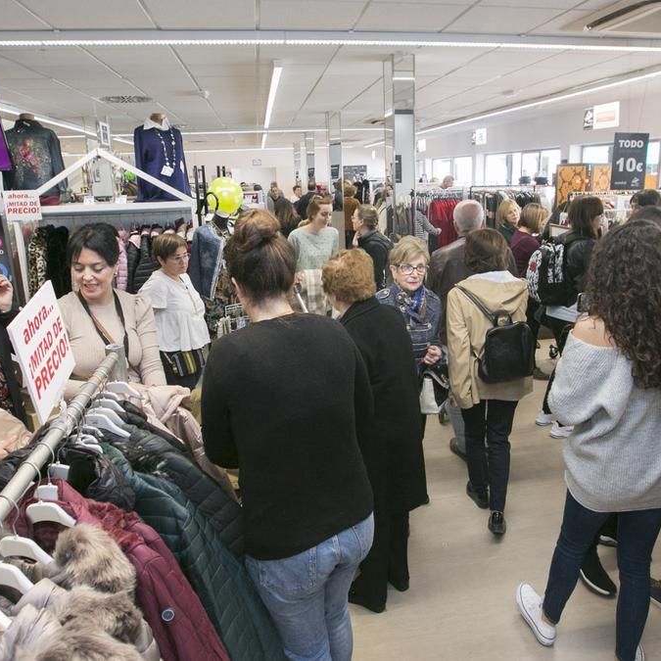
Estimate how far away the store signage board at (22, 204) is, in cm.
368.9
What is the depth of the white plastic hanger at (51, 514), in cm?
113.7
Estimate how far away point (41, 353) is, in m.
1.451
